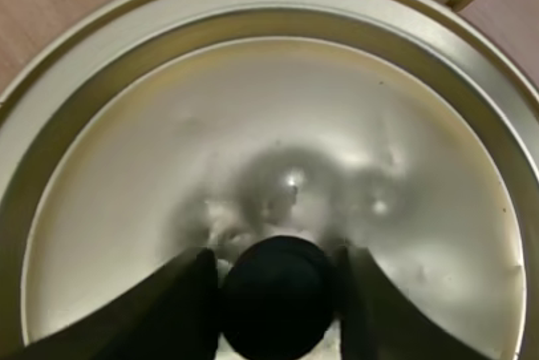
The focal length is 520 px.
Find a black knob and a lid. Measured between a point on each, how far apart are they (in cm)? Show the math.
Black knob: pixel (278, 303), depth ≈ 11.2 cm
Lid: pixel (337, 126), depth ≈ 14.3 cm
Difference in the image plane ≈ 4.1 cm
Depth difference = 14.3 - 11.2 = 3.1 cm
Distance = √(difference in the image plane² + depth difference²) = √(4.1² + 3.1²) = 5.1 cm
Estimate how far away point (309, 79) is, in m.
0.144
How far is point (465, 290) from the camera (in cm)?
14.0
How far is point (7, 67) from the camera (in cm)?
20.4
